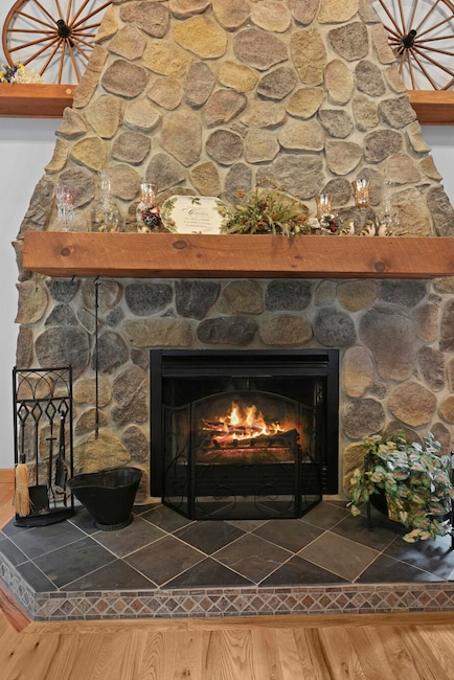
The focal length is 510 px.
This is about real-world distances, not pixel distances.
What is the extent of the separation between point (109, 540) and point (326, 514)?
1014 millimetres

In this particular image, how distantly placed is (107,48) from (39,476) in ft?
6.99

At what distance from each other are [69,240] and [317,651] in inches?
69.5

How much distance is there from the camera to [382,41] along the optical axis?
2478 mm

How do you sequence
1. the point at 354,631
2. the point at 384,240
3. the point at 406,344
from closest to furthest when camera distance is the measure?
the point at 354,631 → the point at 384,240 → the point at 406,344

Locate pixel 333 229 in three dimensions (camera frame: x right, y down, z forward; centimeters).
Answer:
(49, -51, 231)

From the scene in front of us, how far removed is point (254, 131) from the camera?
2.49 metres

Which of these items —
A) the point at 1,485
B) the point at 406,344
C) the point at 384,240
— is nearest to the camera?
the point at 384,240

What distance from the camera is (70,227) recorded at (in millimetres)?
2273

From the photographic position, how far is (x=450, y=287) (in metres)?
2.62

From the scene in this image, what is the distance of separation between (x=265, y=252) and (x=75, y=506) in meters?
1.55

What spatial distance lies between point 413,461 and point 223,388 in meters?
0.96

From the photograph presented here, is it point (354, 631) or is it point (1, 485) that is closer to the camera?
point (354, 631)

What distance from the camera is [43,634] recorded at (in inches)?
71.8

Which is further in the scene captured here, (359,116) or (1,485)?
(1,485)

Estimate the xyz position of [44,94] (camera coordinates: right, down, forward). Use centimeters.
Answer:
(-104, -140, 285)

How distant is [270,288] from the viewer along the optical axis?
2.61 meters

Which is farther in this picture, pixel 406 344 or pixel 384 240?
pixel 406 344

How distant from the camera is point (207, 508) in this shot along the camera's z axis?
2.49m

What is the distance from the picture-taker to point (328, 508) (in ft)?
8.27

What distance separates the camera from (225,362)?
258cm

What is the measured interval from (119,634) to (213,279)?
158cm

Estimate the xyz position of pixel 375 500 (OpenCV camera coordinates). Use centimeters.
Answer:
(69, 75, 240)
